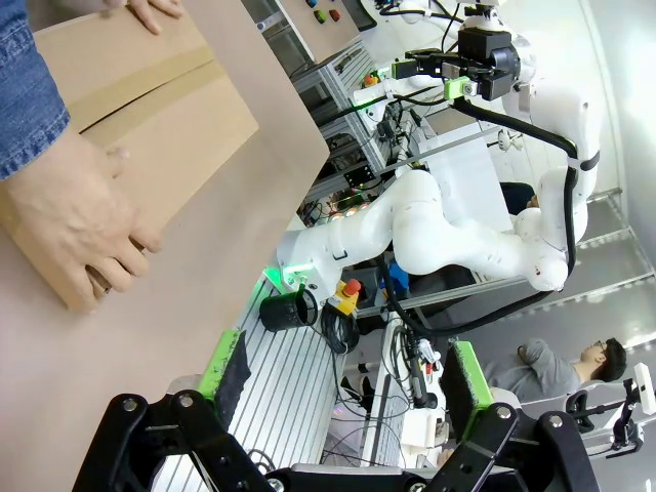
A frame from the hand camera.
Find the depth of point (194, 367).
0.448 m

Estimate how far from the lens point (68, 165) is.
0.215 m

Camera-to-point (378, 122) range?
1.772 m

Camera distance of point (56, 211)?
0.222 m

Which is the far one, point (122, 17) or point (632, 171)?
point (632, 171)

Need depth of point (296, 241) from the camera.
0.873 m

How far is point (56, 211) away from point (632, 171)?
3.474 m

